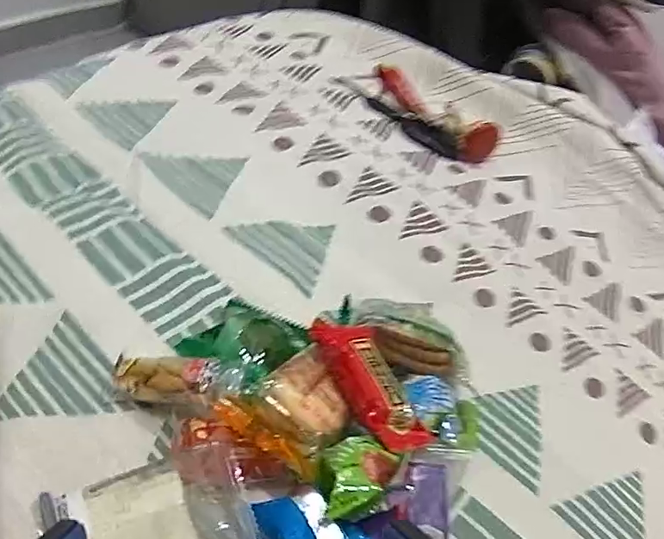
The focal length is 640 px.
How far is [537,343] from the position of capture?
0.402m

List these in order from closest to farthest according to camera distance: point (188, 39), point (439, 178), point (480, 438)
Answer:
point (480, 438) → point (439, 178) → point (188, 39)

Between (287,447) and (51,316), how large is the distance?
0.146m

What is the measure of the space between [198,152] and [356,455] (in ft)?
0.898

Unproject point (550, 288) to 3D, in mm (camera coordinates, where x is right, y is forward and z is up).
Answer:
(162, 456, -9)

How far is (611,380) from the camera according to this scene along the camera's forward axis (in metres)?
0.398

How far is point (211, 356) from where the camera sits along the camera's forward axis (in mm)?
297

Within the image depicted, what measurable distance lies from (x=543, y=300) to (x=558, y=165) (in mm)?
203

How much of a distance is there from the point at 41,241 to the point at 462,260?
0.901 feet

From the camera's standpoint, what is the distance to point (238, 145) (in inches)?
18.23

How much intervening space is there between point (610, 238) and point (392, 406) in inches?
14.17

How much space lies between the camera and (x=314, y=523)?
231mm

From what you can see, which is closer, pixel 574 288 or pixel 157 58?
pixel 574 288

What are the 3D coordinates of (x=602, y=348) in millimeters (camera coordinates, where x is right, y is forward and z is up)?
(192, 423, -49)

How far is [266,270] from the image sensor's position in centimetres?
37.8

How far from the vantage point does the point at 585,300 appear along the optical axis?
45.9cm

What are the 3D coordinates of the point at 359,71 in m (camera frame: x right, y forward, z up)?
(0.031, 0.614, 0.195)

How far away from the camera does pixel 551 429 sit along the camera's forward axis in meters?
0.348

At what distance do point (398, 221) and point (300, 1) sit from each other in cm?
103.3

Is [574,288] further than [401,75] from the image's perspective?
No

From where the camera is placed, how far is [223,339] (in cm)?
29.6

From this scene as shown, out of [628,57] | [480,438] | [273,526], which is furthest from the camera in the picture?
[628,57]

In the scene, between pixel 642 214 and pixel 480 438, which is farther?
pixel 642 214
